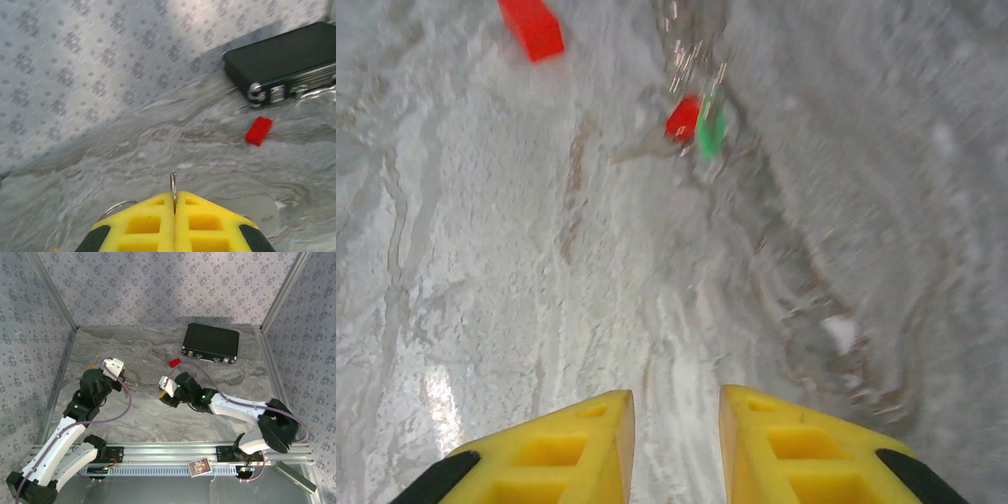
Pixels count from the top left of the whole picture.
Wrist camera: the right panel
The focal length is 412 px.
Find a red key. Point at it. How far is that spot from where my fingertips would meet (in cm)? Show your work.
Where the fingertips would meet: at (678, 407), depth ≈ 9.3 cm
Red key: at (682, 117), depth ≈ 29.4 cm
Ahead = object depth - fingertip depth = 29.4 - 9.3 = 20.1 cm
Right of the fingertips ≈ 0.6 cm
Down from the fingertips ≈ -13.2 cm
Total distance = sqrt(ahead^2 + right^2 + down^2) = sqrt(20.1^2 + 0.6^2 + (-13.2)^2) = 24.1 cm
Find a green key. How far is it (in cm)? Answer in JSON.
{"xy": [711, 126], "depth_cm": 29.7}
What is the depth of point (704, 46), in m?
0.344
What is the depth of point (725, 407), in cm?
8.5
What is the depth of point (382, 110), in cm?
30.2
